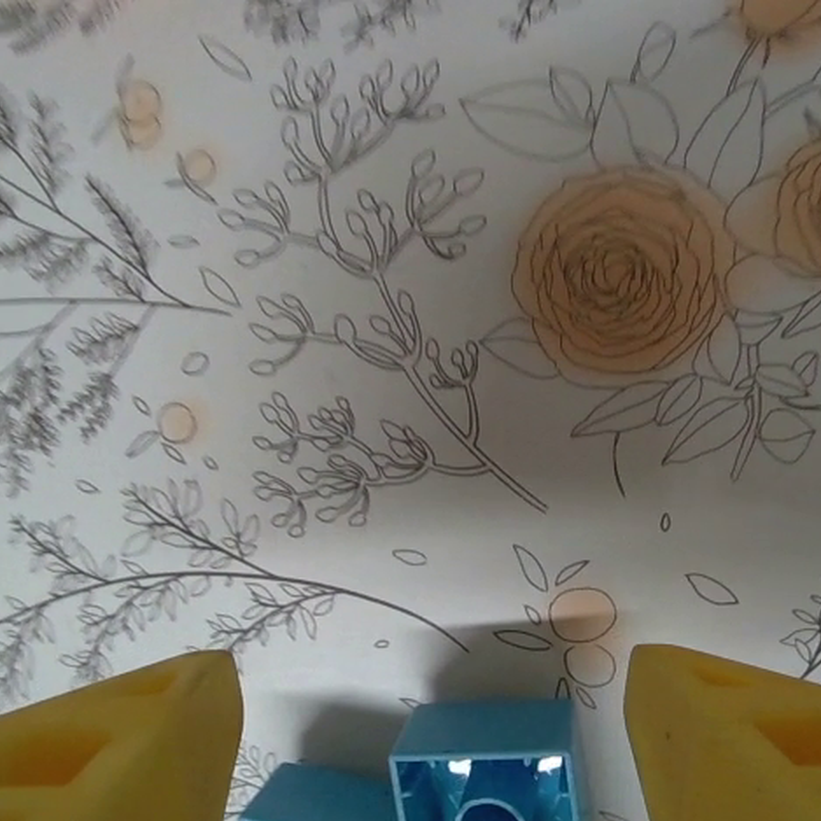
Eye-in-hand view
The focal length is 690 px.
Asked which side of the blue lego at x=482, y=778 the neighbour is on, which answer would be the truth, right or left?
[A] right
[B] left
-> [B] left
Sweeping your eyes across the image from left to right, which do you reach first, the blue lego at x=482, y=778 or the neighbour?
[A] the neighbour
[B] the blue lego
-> [A] the neighbour
